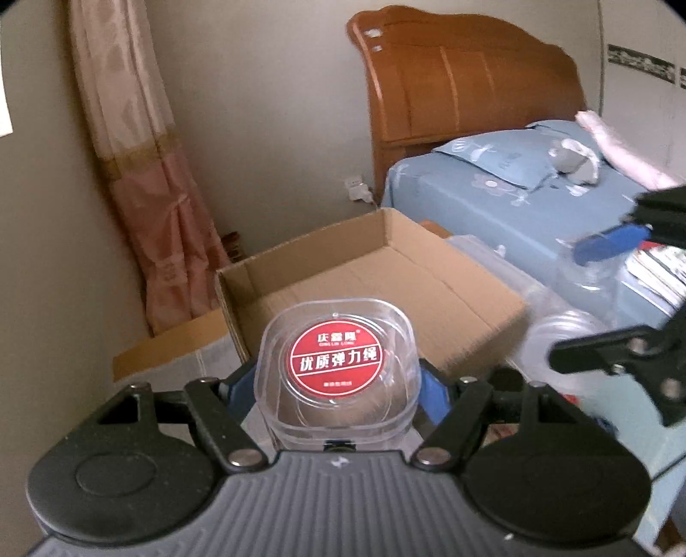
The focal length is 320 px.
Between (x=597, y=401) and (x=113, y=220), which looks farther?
(x=113, y=220)

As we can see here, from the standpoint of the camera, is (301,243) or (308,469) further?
(301,243)

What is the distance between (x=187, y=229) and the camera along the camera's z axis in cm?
78.2

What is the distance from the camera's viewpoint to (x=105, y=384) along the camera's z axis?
0.386m

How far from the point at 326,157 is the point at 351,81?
12.92 inches

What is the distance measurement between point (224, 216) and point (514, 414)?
3.939ft

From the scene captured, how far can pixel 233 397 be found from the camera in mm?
104

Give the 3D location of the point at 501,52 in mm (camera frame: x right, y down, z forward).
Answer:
(790, -1145, 1089)

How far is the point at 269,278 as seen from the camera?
0.399 m

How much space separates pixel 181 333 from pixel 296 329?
0.317m

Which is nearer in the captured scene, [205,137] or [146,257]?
[146,257]

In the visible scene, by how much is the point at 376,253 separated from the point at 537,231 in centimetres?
50.7

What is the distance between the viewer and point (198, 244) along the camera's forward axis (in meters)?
0.815

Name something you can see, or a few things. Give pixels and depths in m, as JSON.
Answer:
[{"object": "blue sheet", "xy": [515, 202], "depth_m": 0.805}, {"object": "red round label", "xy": [337, 364], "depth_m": 0.130}, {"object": "pink curtain", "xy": [146, 180], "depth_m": 0.652}, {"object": "open cardboard box", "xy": [377, 279], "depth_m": 0.410}, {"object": "wooden headboard", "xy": [463, 82], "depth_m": 1.069}]

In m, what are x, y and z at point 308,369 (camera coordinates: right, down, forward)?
(-0.013, 0.033, 0.129)

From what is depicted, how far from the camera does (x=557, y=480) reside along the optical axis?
0.042 meters

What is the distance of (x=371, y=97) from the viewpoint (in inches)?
39.53

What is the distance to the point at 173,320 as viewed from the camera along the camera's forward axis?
0.752 meters
